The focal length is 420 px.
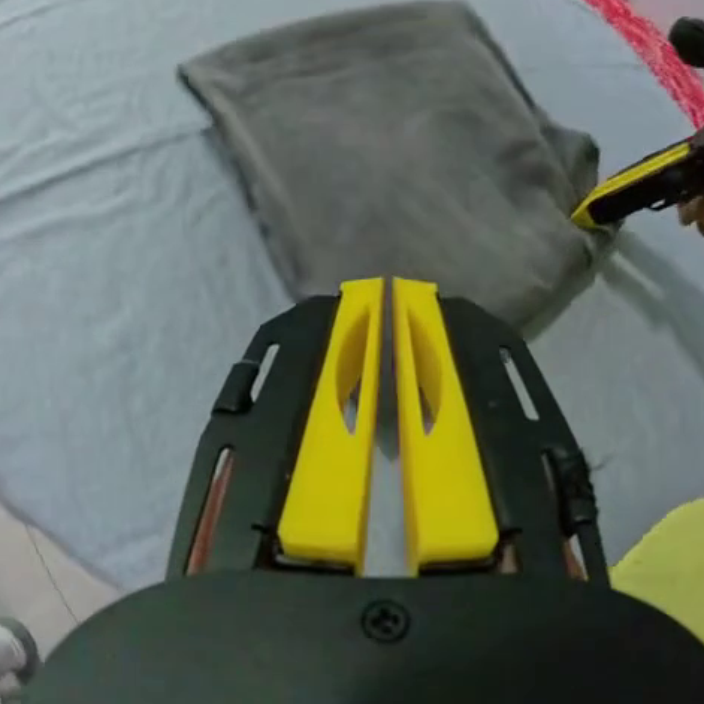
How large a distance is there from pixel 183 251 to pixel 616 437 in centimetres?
36.7

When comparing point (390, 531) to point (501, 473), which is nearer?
point (501, 473)

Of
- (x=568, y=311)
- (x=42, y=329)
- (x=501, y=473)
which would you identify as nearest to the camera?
(x=501, y=473)

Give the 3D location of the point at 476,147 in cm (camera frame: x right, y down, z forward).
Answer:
(10.0, -16.5, 30.5)

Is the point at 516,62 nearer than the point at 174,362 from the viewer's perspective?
No

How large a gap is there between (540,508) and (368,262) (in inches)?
8.46

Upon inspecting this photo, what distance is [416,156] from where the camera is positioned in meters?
0.287

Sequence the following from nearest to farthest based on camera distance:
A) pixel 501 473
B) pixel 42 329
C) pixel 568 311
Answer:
1. pixel 501 473
2. pixel 42 329
3. pixel 568 311

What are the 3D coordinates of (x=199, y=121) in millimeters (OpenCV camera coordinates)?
(-128, -182, 296)

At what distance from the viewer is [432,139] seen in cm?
29.3

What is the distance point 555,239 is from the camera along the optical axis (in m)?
0.302

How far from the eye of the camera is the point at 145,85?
0.964 feet

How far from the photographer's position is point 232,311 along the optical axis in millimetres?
269

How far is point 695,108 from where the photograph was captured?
0.524 meters

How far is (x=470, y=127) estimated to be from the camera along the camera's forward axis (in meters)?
0.305

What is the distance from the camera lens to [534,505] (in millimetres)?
67

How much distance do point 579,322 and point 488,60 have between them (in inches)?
10.37

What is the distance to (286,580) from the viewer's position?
2.19 inches

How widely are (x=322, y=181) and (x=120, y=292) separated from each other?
0.154m

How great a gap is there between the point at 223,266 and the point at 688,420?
439 mm

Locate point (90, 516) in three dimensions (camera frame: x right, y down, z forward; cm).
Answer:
(-15.8, 10.3, 22.0)

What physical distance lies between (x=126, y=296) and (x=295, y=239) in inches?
4.70

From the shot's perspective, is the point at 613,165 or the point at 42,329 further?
the point at 613,165
